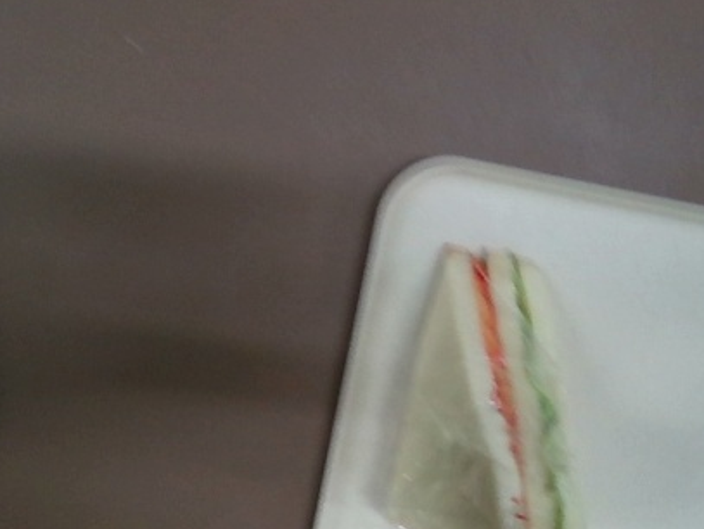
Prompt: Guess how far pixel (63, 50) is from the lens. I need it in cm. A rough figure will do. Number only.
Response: 31

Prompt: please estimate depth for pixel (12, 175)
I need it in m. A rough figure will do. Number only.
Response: 0.32

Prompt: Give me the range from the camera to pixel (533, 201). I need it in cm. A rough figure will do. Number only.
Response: 33

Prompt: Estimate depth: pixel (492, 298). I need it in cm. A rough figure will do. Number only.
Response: 33

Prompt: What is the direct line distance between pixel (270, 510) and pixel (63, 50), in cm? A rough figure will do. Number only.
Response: 25

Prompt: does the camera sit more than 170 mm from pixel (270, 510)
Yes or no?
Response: yes

